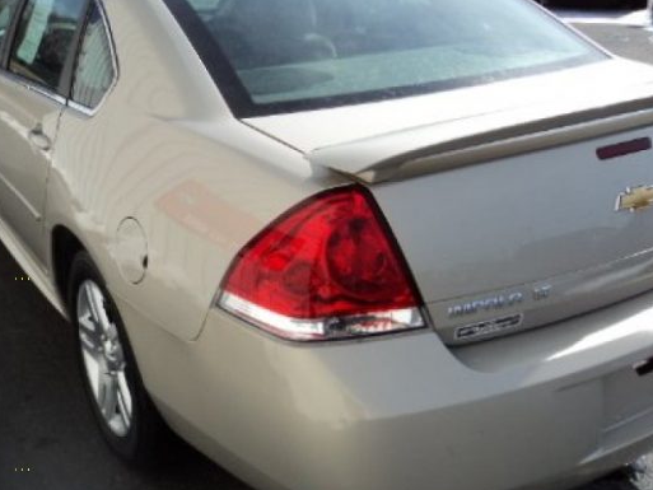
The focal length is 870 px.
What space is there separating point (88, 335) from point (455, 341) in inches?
56.4

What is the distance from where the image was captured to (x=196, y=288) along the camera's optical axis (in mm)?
2077

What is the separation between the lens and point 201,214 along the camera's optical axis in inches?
82.7

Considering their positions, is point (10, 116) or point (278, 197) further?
point (10, 116)

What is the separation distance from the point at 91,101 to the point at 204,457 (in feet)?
3.98

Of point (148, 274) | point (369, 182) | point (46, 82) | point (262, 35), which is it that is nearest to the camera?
point (369, 182)

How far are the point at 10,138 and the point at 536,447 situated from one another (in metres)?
2.44

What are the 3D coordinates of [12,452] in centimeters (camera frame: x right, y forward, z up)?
(-106, 287, -70)

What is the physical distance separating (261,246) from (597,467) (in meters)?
0.94

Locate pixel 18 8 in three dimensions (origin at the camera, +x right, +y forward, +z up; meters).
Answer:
(-1.33, 3.62, 1.02)

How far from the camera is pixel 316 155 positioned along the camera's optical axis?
6.48ft

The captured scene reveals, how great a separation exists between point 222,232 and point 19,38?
79.4 inches

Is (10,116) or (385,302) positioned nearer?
(385,302)

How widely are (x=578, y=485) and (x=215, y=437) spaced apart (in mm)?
880

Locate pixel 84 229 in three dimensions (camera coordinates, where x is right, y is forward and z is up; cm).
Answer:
(-74, 262, 5)

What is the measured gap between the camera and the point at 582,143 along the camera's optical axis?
210 centimetres

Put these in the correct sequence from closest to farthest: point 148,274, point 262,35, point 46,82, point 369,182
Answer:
point 369,182
point 148,274
point 262,35
point 46,82

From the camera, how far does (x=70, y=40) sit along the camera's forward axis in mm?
3039

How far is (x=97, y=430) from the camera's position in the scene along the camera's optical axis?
2.98 meters

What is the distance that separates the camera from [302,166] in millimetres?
2007

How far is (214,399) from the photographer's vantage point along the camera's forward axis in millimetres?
2087

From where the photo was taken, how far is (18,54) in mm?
3522

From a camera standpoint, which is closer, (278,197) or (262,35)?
(278,197)
